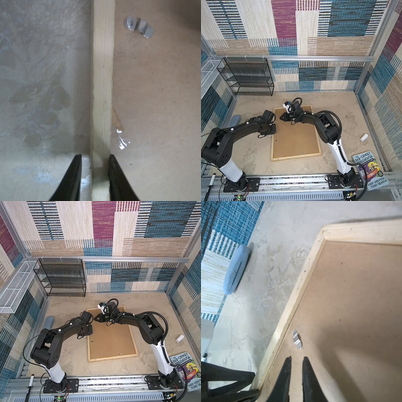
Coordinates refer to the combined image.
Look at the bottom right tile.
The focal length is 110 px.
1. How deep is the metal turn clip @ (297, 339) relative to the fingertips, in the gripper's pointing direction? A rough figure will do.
around 0.04m
